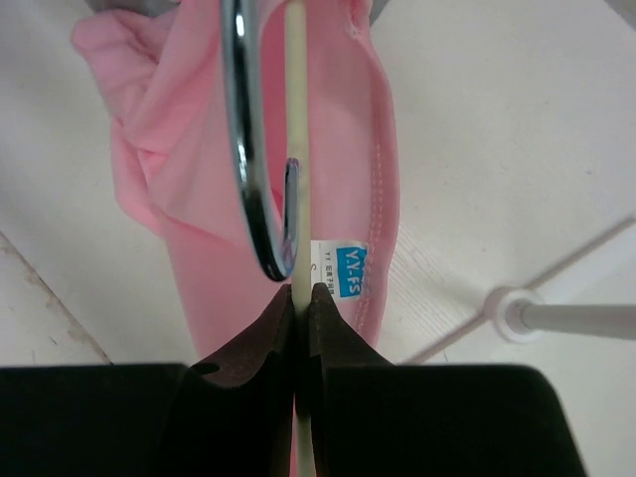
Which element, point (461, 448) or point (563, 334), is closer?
point (461, 448)

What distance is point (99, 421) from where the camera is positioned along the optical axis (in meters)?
0.031

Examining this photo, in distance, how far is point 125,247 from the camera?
41.8 centimetres

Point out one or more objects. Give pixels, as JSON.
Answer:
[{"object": "silver hook", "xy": [248, 149]}]

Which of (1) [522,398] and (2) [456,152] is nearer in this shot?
(1) [522,398]

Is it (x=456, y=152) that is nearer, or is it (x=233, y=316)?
(x=233, y=316)

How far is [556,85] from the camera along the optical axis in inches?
17.71

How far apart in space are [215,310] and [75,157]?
0.758 ft

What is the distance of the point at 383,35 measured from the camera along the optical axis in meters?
0.452

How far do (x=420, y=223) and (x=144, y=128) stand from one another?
0.976 ft

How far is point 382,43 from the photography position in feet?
1.479

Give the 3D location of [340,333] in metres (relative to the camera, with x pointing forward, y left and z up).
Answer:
(0.095, -0.005, -0.022)

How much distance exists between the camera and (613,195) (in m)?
0.437

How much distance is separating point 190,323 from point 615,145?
513 millimetres

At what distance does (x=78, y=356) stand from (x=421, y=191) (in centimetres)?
40.4

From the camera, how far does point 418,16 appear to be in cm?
45.6

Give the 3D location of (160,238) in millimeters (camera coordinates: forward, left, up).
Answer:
(419, 171, 4)

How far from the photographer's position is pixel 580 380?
414 millimetres
